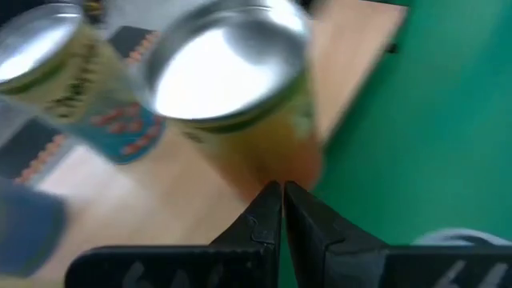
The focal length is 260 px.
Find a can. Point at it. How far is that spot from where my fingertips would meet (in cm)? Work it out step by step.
Where the fingertips would meet: pixel (282, 191), depth ≈ 11.0 cm
Can: pixel (66, 79), depth ≈ 14.4 cm
Forward = object depth − fingertip depth = 14.4 − 11.0 = 3.4 cm
Right of the fingertips ≈ -11.8 cm
Down from the fingertips ≈ -5.7 cm
Total distance = √(forward² + right² + down²) = √(3.4² + (-11.8)² + (-5.7)²) = 13.5 cm
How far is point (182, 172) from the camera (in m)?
0.198
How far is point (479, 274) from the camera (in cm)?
3.6
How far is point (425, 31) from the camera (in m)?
0.262
